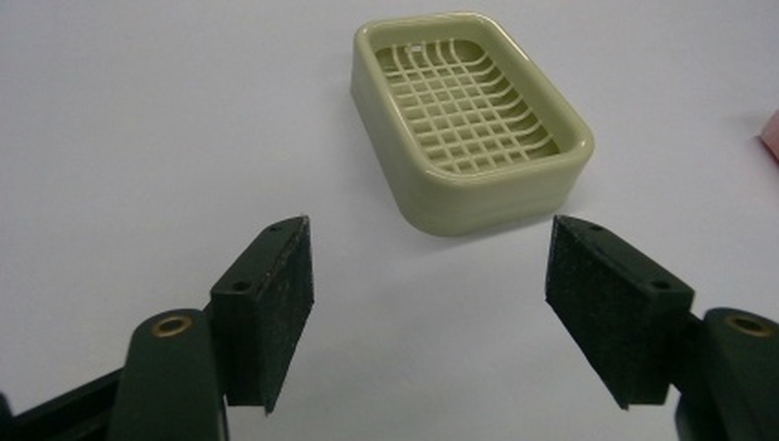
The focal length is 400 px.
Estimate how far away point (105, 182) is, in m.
0.18
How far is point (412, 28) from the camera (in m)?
0.22
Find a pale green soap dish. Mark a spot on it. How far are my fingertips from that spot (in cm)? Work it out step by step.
Where the fingertips would meet: at (423, 247), depth ≈ 11.4 cm
Pale green soap dish: at (480, 133), depth ≈ 19.8 cm
Forward = object depth - fingertip depth = 19.8 - 11.4 = 8.4 cm
Right of the fingertips ≈ 3.5 cm
Down from the fingertips ≈ -5.1 cm
Straight-line distance = √(forward² + right² + down²) = √(8.4² + 3.5² + (-5.1)²) = 10.4 cm
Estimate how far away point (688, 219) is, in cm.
19.0
